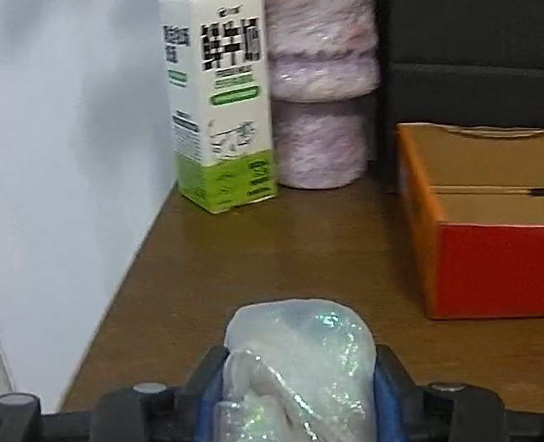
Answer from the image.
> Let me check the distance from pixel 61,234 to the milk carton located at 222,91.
Around 379 millimeters
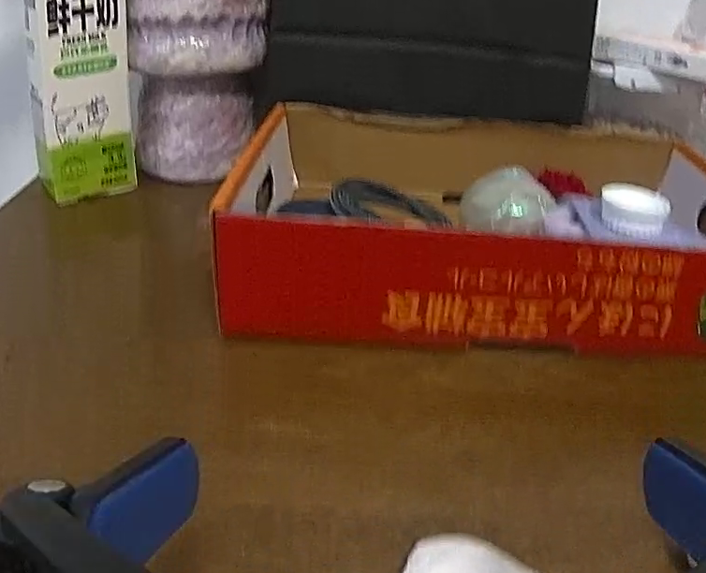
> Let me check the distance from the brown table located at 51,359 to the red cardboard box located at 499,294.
Around 234 millimeters
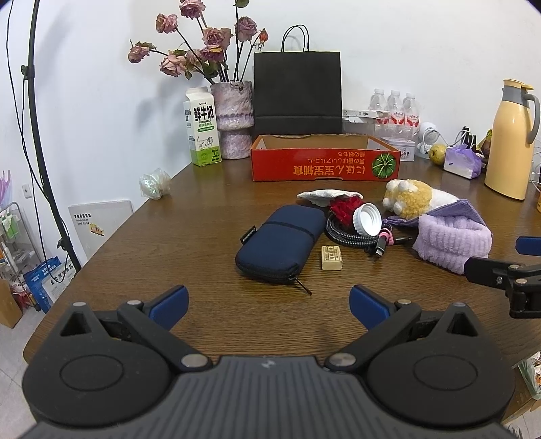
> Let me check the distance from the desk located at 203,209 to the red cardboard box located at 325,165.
Around 263 millimeters
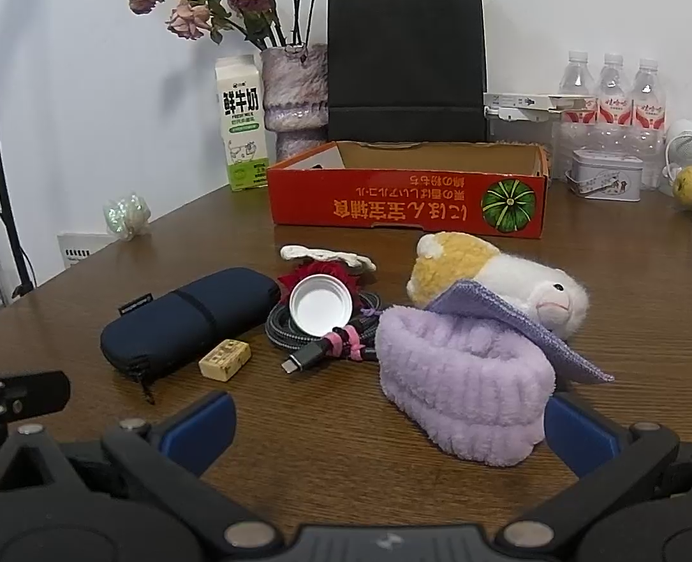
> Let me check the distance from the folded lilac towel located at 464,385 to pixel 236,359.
Around 160 millimeters
